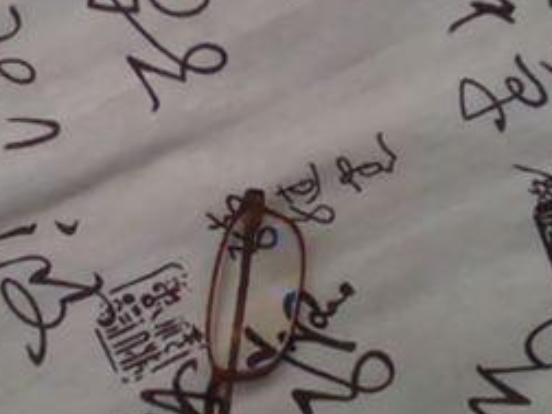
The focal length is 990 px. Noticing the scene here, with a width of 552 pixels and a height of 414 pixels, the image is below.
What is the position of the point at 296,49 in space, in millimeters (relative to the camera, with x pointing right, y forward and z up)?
(6, 285, 45)

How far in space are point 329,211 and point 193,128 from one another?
0.047 m

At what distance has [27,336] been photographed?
0.281 metres

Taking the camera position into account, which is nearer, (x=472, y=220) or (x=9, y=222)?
(x=9, y=222)

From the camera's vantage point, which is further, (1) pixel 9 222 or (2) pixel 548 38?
(2) pixel 548 38

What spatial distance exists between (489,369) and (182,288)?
9.7 centimetres

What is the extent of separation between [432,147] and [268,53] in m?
0.056

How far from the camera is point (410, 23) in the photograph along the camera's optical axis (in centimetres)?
29.0

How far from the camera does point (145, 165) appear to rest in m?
0.282

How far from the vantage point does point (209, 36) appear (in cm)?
28.1

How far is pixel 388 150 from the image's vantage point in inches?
11.53

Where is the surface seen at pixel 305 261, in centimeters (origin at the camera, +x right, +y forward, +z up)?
(0.9, 29.3, -1.6)

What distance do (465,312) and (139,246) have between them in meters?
0.100

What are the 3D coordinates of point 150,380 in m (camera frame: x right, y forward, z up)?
(-0.037, 0.289, -0.051)

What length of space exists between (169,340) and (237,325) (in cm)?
2.1

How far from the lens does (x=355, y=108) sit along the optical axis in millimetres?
290

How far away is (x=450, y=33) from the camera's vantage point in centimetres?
29.2

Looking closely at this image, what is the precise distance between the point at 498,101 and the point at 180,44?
0.310ft

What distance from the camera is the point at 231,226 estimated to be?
0.945ft

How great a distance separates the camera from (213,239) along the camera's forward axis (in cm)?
28.8
